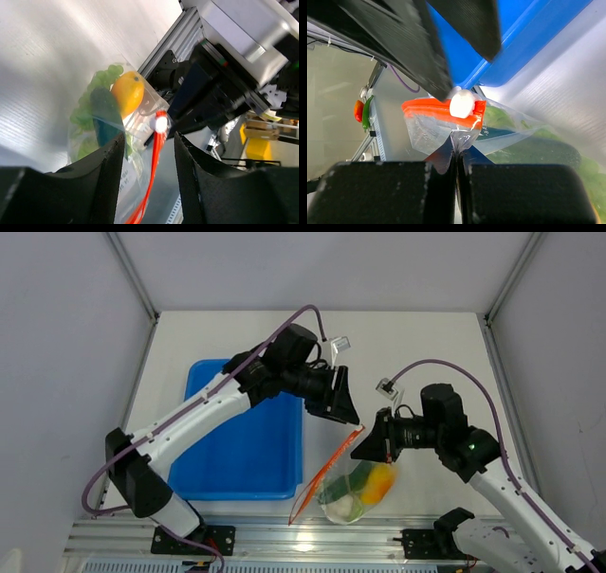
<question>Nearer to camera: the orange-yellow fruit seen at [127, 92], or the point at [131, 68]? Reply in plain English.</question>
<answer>Of the orange-yellow fruit seen at [127, 92] and the point at [131, 68], the shallower in depth is the orange-yellow fruit seen at [127, 92].</answer>
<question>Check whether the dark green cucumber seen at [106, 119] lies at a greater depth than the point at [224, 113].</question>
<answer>Yep</answer>
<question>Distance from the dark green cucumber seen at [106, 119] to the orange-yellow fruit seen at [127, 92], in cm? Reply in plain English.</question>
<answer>The segment joining the orange-yellow fruit seen at [127, 92] and the dark green cucumber seen at [106, 119] has a length of 5.6 cm.</answer>
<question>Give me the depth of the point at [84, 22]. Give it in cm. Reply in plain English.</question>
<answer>The depth of the point at [84, 22] is 36.7 cm.</answer>
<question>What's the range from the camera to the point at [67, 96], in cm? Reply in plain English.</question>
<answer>The camera sees the point at [67, 96] at a depth of 36.5 cm.</answer>
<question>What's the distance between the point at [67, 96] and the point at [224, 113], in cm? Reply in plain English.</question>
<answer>The point at [224, 113] lies at a distance from the point at [67, 96] of about 31.3 cm.</answer>
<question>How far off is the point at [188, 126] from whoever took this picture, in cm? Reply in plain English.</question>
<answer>In this image, the depth of the point at [188, 126] is roughly 18.9 cm.</answer>
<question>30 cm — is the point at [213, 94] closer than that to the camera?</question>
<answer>Yep</answer>
